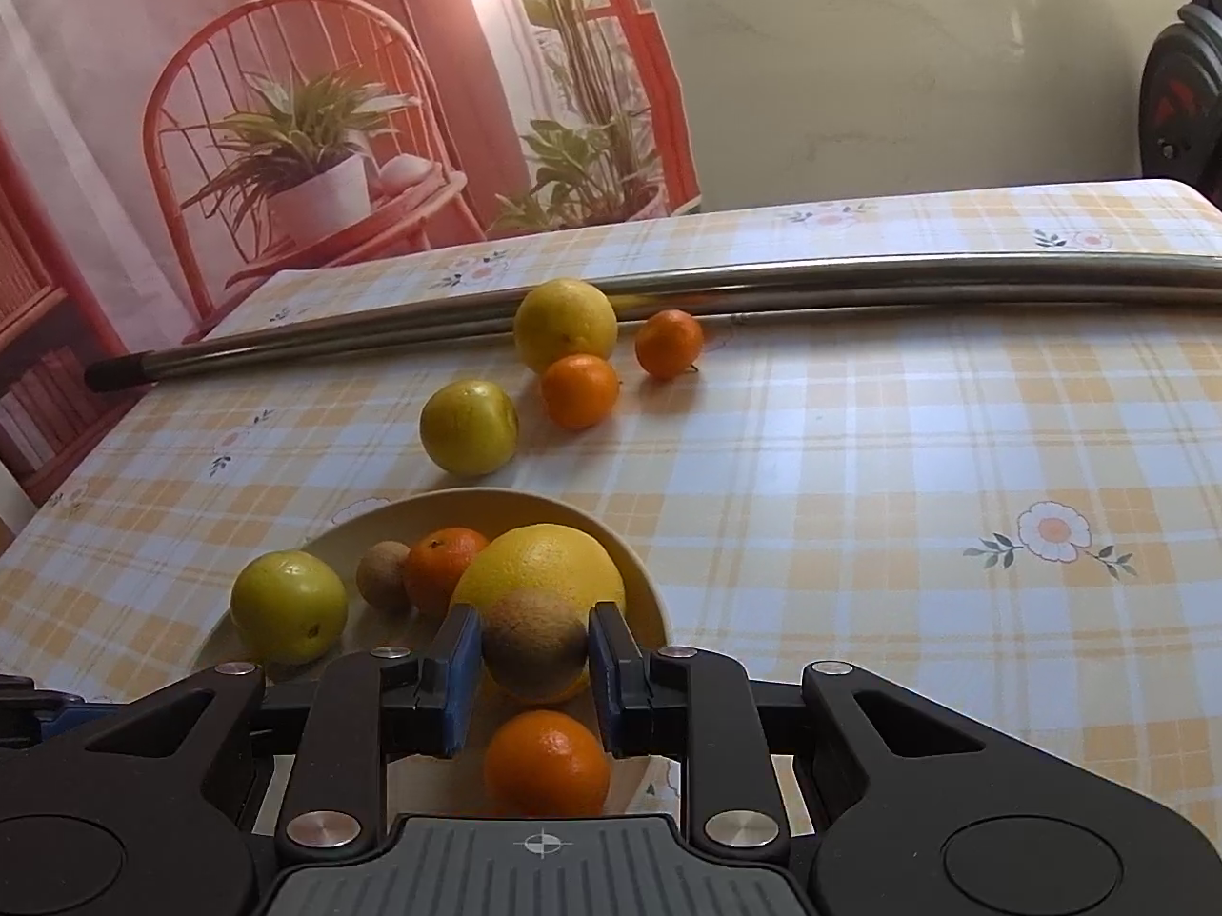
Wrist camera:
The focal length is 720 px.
Q: If the camera swivels sideways, in which direction, left or right, is the bowl located at 421,787 lost before it is ever centred?
A: right
Q: In OpenGL-style texture coordinates with v = 0 at the bottom of the image, which has the smaller v, the small brown round fruit located at 378,577 or the big yellow fruit located at 564,314?
A: the small brown round fruit
Q: With the camera held level facing north, which way from centre lies the bowl located at 421,787, west or east?
A: west
Q: In photo terms, if a rope tied to the small brown round fruit located at 378,577 is pulled rightwards, does the small brown round fruit located at 378,577 move toward the centre or away from the centre?
A: toward the centre
Q: If this photo were turned upside down, would the big yellow fruit located at 564,314 show up to the left or right of the small brown round fruit located at 378,577?
A: left
